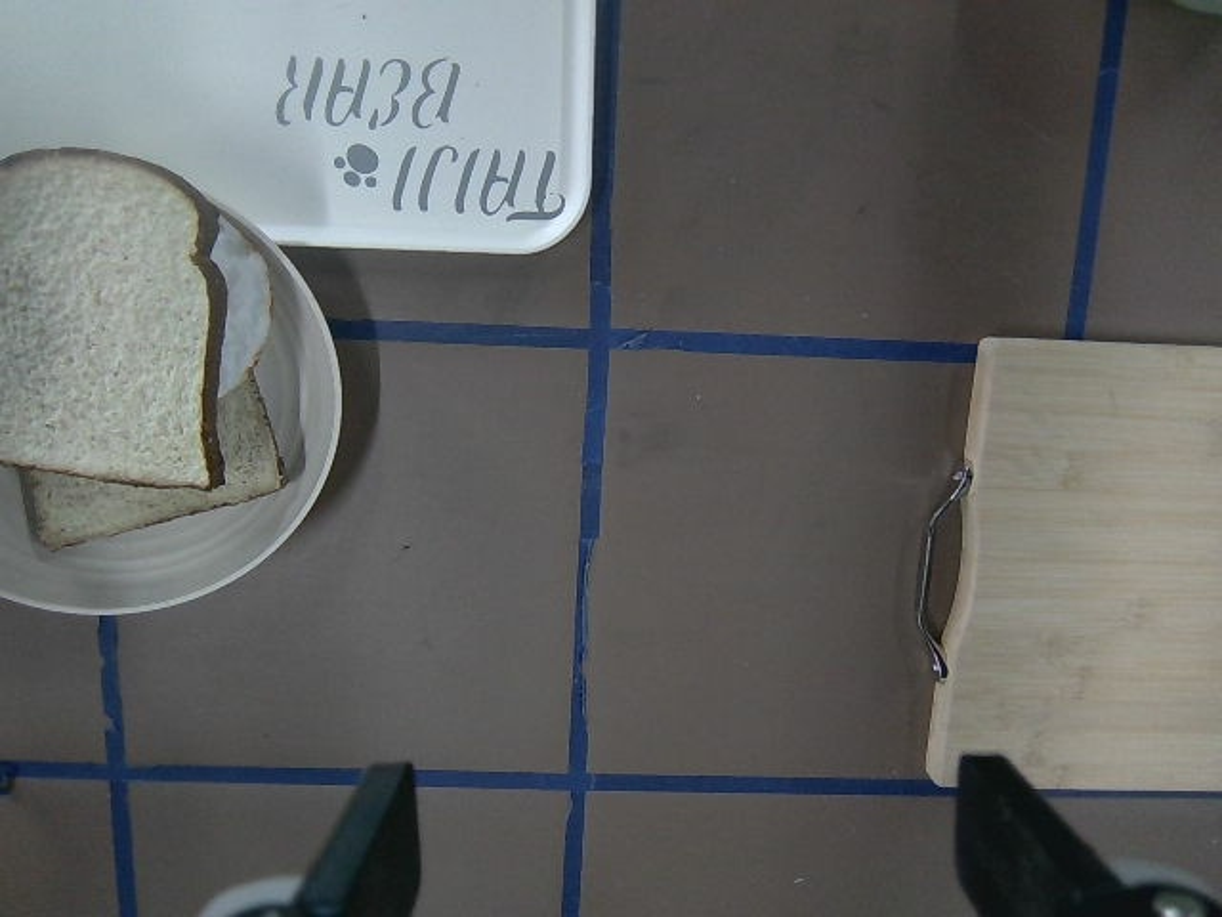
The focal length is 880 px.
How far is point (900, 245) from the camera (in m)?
0.433
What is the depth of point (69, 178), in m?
0.321
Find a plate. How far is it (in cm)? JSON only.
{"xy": [176, 562], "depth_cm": 43.3}
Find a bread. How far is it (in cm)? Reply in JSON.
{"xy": [111, 287], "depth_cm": 32.9}
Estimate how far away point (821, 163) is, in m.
0.424
